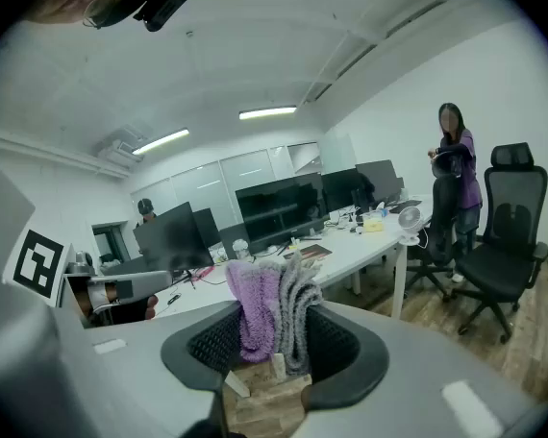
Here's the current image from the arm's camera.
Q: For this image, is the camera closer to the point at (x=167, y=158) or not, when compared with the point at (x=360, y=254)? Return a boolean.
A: False
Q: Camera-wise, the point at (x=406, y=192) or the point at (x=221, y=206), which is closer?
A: The point at (x=406, y=192)
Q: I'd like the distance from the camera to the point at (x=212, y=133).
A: 3.1 m
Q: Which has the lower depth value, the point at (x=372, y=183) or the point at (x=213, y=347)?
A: The point at (x=213, y=347)
